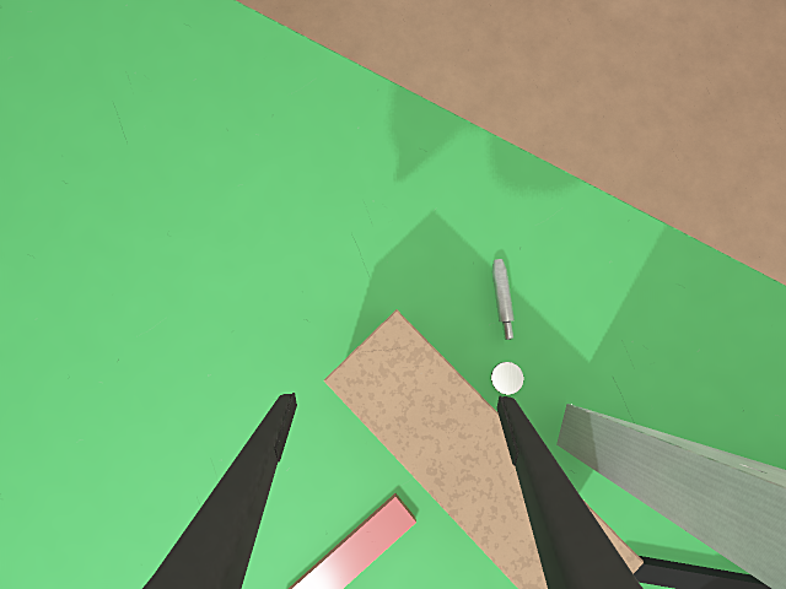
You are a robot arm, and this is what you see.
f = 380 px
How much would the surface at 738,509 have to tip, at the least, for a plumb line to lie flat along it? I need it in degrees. About 0°
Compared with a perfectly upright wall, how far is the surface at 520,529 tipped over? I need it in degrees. About 90°
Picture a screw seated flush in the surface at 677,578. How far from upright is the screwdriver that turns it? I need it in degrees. About 0°
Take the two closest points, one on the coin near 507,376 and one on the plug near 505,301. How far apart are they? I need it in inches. About 0.5 inches
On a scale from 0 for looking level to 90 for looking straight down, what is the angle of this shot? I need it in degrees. About 84°
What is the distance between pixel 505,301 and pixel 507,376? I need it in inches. About 1.8 inches
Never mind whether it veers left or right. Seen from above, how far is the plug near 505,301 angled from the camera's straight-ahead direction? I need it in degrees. About 3°
